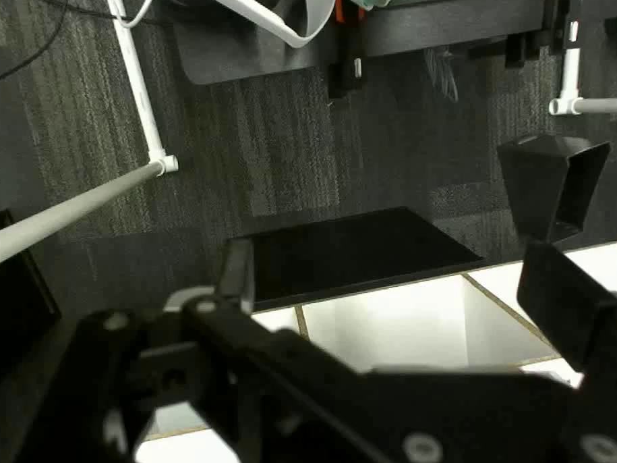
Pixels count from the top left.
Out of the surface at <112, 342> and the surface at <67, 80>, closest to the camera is the surface at <112, 342>.
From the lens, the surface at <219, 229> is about 1.33 meters away.
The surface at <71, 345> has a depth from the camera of 0.10 meters.
